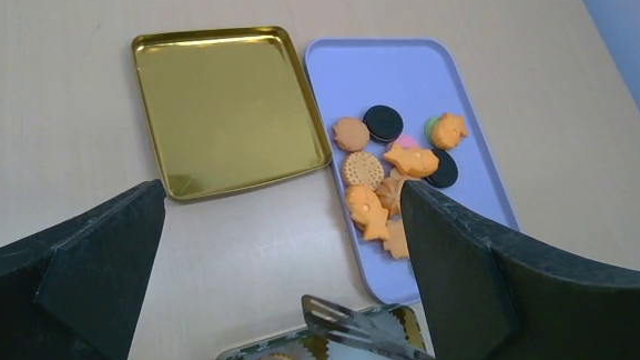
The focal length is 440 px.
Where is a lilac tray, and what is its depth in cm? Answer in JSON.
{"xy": [356, 73], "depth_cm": 52.4}
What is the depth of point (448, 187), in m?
0.49
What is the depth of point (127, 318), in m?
0.12
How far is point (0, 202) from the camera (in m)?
0.34
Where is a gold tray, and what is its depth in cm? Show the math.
Pixel: (235, 123)
Edges: (148, 123), (307, 85)
Span in pixels = √((307 - 148)² + (123 - 85)²) = 163 px
Actual span ≈ 17.5 cm
Depth = focal length · actual span / span in pixels = 440 · 17.5 / 163 = 47.2 cm
